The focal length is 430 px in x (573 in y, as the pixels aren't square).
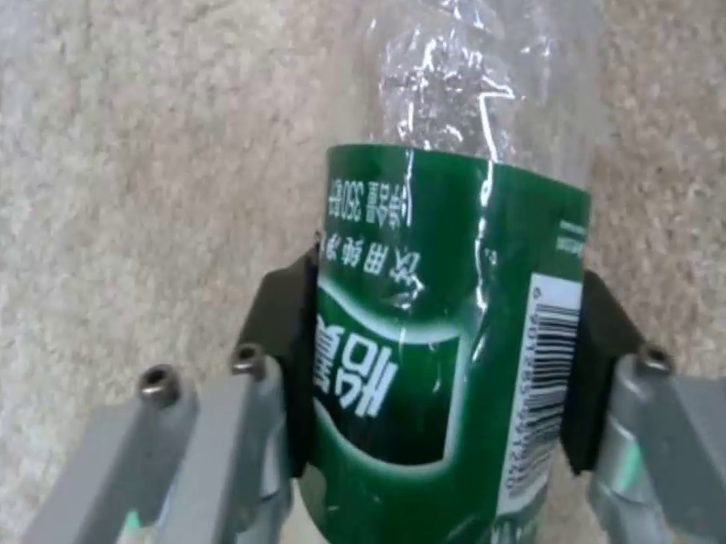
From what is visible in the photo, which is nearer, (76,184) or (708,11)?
(708,11)

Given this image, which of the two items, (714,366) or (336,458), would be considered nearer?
(336,458)

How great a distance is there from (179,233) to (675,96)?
0.153 meters

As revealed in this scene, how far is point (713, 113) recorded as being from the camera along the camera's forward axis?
120 millimetres

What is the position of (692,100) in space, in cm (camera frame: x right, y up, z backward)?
(9.7, 3.8, -12.1)

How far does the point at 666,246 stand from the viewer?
124 mm

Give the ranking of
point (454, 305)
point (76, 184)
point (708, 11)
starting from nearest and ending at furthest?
1. point (454, 305)
2. point (708, 11)
3. point (76, 184)

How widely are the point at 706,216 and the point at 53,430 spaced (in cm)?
21.1

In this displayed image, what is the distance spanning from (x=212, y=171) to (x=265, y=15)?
0.128 ft

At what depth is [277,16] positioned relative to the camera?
131 mm

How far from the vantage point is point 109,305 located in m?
0.141

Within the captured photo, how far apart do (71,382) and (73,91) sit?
7.0 centimetres

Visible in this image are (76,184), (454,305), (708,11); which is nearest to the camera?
(454,305)

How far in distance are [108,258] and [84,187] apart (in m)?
0.019

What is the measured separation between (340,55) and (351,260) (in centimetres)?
6.5

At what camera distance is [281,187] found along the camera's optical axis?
0.438ft

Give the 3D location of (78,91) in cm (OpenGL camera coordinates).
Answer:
(-8.9, 4.3, -13.8)

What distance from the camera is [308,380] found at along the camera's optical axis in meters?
0.092

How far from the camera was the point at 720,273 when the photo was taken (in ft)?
0.402

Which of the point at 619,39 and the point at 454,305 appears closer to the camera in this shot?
the point at 454,305

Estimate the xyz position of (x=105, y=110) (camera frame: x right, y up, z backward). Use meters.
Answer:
(-0.081, 0.038, -0.138)

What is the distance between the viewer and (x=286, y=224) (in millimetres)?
134

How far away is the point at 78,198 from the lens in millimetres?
140
